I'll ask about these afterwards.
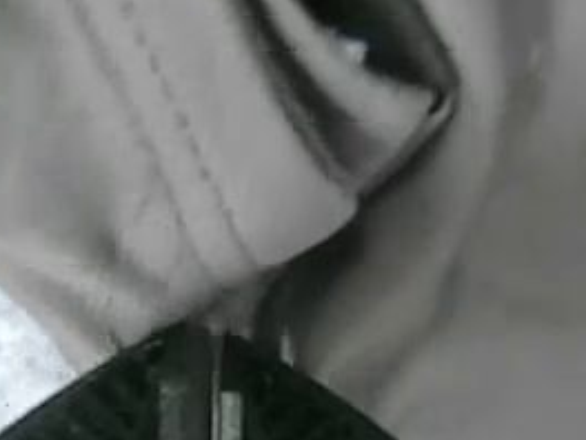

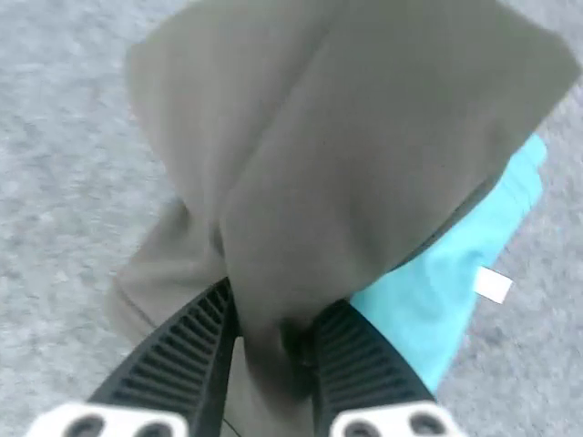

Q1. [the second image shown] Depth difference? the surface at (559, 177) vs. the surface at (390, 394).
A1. About 198 millimeters.

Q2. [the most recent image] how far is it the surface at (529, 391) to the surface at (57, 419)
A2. About 305 millimeters.

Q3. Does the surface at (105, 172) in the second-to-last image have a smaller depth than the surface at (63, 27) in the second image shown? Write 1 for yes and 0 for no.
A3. 1

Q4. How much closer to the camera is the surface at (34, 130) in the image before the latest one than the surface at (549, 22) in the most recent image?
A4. 158 millimeters.

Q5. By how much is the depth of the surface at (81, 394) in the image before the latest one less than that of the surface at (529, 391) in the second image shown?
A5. 169 millimeters.

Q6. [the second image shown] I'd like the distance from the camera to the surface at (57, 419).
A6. About 71 millimeters.

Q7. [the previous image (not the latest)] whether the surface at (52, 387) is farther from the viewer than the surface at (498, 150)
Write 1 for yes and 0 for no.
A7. 1

